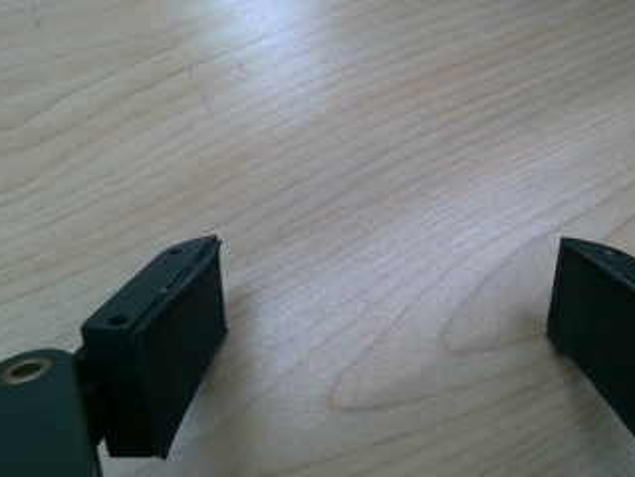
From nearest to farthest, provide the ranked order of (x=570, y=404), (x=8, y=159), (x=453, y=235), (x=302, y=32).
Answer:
(x=570, y=404), (x=453, y=235), (x=8, y=159), (x=302, y=32)

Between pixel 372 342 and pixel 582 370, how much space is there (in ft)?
0.147

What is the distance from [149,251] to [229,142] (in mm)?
40

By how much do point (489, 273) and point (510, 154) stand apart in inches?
1.59

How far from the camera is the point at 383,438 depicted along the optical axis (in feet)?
0.296

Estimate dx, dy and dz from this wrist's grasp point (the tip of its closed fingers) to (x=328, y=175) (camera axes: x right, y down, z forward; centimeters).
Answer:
(-1.5, -2.5, 1.1)

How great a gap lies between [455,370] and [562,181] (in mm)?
64

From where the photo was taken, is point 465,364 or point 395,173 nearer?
point 465,364

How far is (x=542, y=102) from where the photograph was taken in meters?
0.132

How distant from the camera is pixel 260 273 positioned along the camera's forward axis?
0.110 m

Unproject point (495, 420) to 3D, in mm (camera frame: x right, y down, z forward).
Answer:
(38, 39, 90)

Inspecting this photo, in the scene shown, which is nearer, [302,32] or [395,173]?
[395,173]

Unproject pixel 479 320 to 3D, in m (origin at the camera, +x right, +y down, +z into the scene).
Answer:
(0.039, 0.020, 0.101)

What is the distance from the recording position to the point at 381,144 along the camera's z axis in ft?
0.420

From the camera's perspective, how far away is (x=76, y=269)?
0.114m

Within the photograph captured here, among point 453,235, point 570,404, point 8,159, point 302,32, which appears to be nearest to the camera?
point 570,404

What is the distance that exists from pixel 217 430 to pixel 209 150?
77mm

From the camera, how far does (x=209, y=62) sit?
0.149m

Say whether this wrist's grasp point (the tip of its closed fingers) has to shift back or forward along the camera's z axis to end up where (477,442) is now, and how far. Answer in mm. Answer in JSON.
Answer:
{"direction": "back", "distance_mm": 24}

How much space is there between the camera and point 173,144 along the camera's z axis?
13.2 cm

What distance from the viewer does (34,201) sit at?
0.125 metres

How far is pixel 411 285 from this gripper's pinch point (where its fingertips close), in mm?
9

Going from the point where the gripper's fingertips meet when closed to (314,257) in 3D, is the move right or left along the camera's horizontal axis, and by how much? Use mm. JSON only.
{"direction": "left", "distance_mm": 19}

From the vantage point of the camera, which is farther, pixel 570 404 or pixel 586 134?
pixel 586 134

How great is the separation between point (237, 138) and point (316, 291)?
5.5cm

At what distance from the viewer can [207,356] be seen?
0.083m

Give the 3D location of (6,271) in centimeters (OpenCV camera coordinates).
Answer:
(-7.9, 0.8, 11.5)
